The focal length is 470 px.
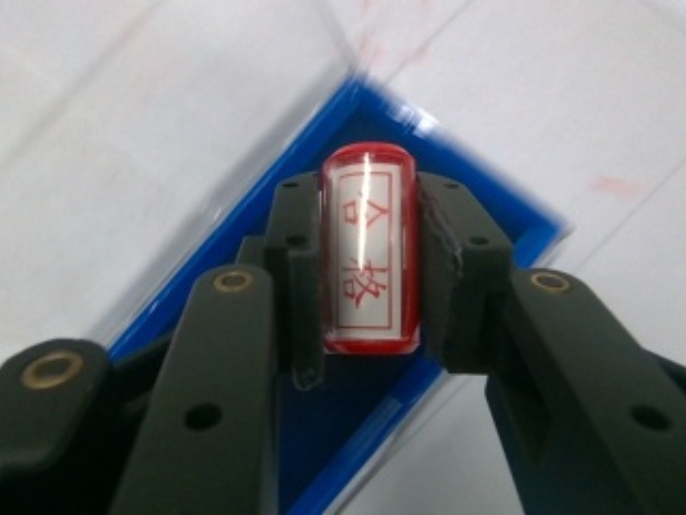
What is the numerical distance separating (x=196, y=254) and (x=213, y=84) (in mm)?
71

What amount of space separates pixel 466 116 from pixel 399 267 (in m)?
0.085

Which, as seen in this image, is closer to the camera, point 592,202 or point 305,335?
point 305,335

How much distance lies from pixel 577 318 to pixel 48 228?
0.183 m

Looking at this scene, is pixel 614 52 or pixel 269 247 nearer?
pixel 269 247

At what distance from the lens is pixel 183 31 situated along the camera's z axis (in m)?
0.183

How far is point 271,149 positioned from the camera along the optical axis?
0.559 feet

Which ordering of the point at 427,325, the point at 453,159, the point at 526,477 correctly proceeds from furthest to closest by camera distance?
1. the point at 453,159
2. the point at 427,325
3. the point at 526,477

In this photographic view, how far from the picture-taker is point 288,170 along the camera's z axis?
15.1 centimetres

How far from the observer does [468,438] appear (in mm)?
147

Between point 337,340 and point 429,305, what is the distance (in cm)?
2.2

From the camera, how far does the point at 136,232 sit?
171mm

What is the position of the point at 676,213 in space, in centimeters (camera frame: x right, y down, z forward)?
(10.8, -1.4, 15.1)

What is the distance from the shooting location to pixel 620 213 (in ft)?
0.502

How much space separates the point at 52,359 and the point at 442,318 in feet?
0.214

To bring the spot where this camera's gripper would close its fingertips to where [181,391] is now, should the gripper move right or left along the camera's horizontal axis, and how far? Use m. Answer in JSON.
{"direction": "left", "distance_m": 0.023}

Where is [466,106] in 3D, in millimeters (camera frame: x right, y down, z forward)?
(44, -53, 165)

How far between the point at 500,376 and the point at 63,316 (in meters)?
0.157

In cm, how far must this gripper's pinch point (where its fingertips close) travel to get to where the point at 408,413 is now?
5.9

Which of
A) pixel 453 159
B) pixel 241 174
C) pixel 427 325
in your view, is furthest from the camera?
pixel 241 174

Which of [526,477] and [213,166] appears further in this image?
[213,166]

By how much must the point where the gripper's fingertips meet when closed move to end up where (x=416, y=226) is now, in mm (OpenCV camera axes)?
(14, -3, 1)

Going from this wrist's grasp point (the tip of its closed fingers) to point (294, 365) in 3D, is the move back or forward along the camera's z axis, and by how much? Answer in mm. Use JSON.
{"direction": "back", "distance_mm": 17}

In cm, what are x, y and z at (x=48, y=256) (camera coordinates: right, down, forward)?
(-11.2, 0.0, 17.3)

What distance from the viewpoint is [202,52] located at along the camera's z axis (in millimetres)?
180

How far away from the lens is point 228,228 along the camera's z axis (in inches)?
5.85

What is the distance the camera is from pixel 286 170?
151 mm
